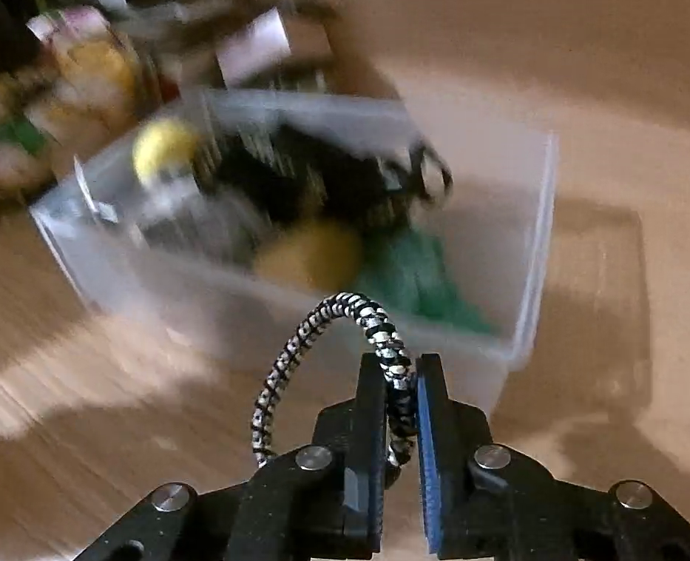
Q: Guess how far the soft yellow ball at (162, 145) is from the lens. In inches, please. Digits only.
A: 9.6
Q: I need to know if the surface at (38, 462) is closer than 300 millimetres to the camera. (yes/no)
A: yes
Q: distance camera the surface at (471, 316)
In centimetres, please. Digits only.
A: 19.9
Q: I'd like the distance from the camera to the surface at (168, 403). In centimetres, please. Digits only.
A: 20.9
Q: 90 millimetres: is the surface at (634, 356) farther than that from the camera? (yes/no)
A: yes
